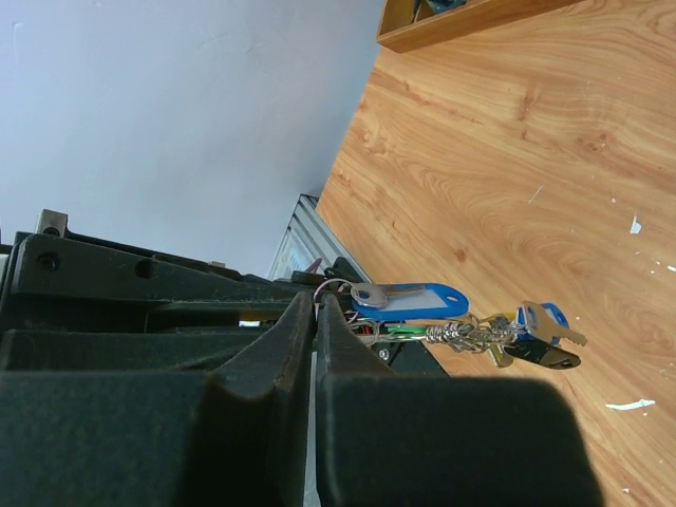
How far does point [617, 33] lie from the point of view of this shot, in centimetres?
35.3 cm.
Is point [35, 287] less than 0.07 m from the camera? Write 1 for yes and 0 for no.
0
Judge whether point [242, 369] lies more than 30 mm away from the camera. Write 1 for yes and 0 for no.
1
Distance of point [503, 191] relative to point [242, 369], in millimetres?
408 mm.
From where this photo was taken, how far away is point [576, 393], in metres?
0.341 m.
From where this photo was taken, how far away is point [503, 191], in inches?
16.9 in.
